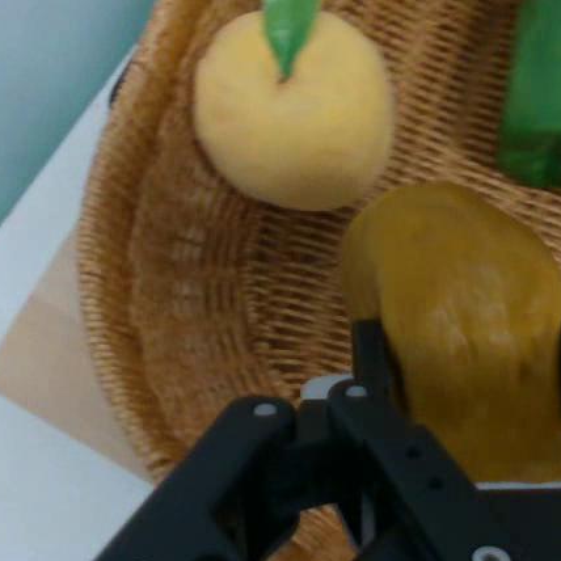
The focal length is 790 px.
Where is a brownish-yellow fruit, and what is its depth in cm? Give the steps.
Pixel: (468, 317)
Opposite edges: (351, 338), (559, 328)
Size in the image = sqrt((559 - 351)**2 + (338 - 328)**2) = 208 px
Actual size ~ 4.9 cm
Depth = focal length * actual size / size in the image = 790 * 4.9 / 208 = 18.6 cm
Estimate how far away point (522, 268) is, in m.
0.19
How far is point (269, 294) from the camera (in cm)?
34.4
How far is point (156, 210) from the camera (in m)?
0.32
